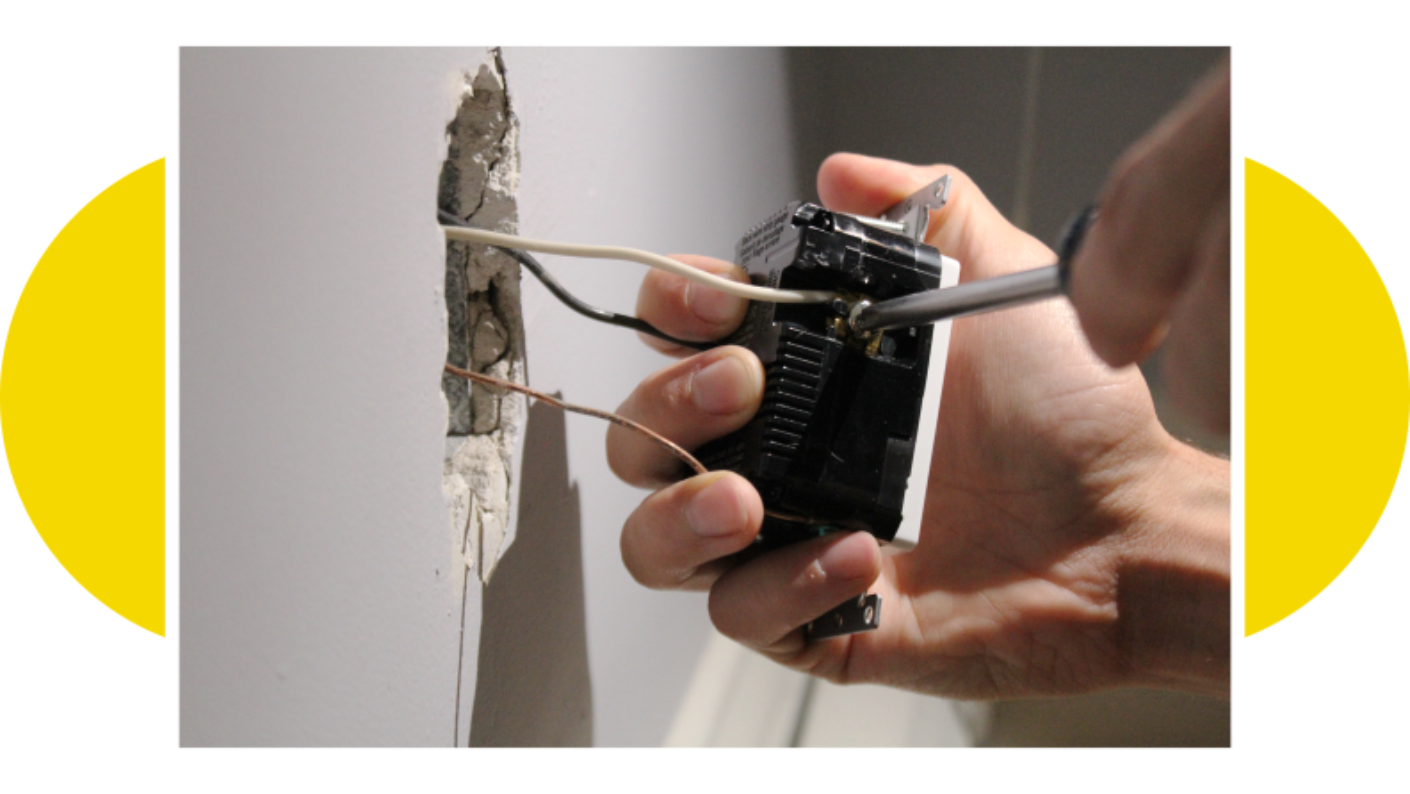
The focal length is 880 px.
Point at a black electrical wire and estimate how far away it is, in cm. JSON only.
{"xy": [579, 303], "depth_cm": 25.6}
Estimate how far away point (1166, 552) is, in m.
0.327
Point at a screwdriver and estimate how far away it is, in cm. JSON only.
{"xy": [980, 291], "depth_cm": 17.2}
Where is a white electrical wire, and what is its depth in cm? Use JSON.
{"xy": [641, 259], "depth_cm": 21.2}
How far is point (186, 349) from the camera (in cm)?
15.6
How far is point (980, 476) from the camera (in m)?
0.350
